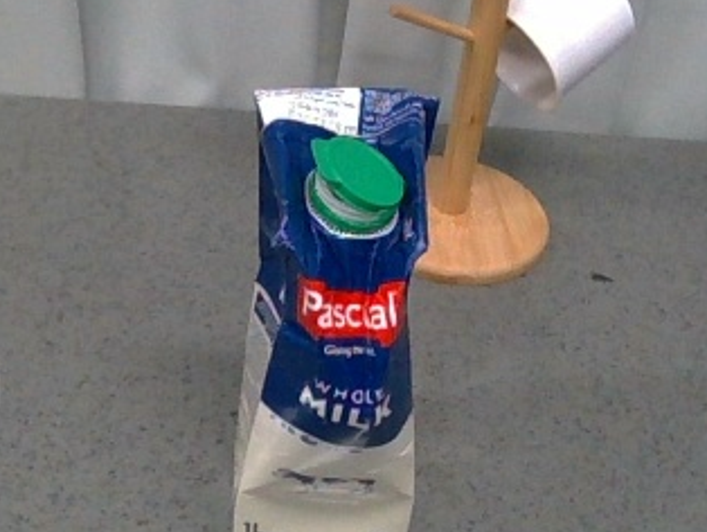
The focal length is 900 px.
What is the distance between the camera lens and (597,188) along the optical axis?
67.3cm

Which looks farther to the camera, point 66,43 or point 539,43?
point 66,43

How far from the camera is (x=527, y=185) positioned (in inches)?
26.20

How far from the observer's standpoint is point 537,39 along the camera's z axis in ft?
1.681

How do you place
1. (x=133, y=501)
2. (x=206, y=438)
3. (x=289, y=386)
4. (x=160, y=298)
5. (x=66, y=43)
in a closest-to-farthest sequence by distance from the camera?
(x=289, y=386) < (x=133, y=501) < (x=206, y=438) < (x=160, y=298) < (x=66, y=43)

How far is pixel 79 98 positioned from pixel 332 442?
47.6 centimetres

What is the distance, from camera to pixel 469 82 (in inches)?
21.22

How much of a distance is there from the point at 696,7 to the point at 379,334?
501mm

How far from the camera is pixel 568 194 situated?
660 mm

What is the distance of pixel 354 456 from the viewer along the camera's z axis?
0.328m

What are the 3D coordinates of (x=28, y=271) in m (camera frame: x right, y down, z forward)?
(-0.196, 0.004, 0.530)

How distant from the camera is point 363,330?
0.962ft

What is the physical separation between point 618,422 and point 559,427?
32 millimetres

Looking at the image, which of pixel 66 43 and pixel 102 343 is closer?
pixel 102 343

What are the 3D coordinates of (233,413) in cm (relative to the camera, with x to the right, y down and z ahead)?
(-6.2, 7.4, 46.2)

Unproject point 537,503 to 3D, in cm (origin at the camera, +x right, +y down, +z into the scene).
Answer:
(8.6, 11.1, 44.2)

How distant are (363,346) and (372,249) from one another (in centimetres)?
3.1

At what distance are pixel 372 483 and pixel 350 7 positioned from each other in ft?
1.300

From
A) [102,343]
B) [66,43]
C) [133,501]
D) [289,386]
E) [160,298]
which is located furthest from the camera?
[66,43]

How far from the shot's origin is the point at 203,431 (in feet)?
1.478

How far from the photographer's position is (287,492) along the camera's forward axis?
1.166 ft

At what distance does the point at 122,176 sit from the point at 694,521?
407mm

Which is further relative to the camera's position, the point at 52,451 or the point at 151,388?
the point at 151,388
